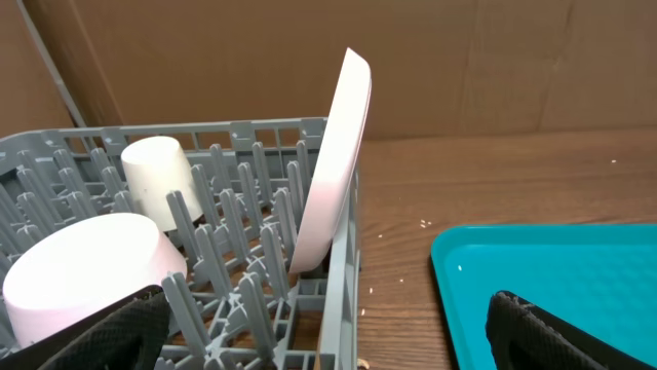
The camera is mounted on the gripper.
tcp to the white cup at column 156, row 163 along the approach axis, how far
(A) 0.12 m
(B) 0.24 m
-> B
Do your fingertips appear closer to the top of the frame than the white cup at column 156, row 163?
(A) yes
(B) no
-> B
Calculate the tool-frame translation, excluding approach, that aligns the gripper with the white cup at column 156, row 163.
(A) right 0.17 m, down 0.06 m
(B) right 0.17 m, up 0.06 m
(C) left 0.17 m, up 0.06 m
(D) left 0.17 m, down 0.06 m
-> D
